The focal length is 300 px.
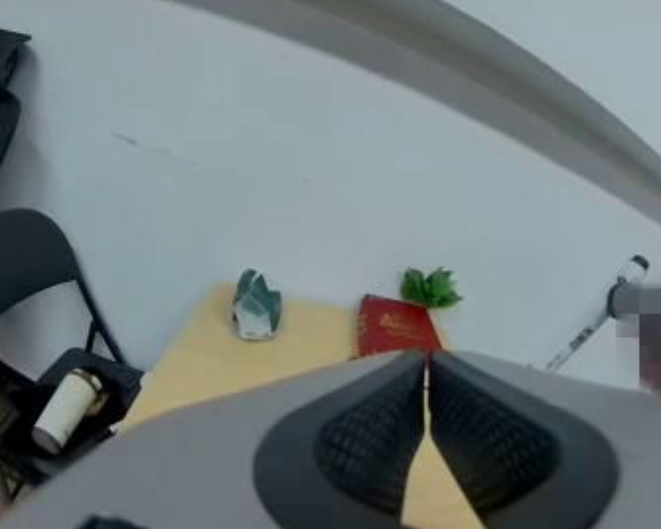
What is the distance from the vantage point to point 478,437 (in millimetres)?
79

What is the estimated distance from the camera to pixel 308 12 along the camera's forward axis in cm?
56.3

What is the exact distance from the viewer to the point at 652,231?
79.2 centimetres

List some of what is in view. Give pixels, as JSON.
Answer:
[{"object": "marker", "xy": [590, 318]}]

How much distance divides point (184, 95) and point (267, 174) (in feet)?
0.898

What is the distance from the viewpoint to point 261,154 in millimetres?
688

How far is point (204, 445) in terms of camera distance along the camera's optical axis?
6.4cm

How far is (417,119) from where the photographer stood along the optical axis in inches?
25.70

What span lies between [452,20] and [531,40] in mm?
191

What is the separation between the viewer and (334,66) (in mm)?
610

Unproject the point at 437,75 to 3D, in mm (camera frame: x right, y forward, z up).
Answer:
(243, 610, 468)

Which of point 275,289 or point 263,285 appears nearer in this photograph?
point 263,285

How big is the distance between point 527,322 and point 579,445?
3.493 feet

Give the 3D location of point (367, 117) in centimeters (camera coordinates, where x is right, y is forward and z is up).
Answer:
(7.5, 65.4, 34.8)

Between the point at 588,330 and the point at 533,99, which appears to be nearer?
the point at 588,330

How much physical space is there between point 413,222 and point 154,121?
68.7 cm

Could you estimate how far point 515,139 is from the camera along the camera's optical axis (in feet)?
2.180

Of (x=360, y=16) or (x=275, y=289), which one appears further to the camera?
(x=275, y=289)
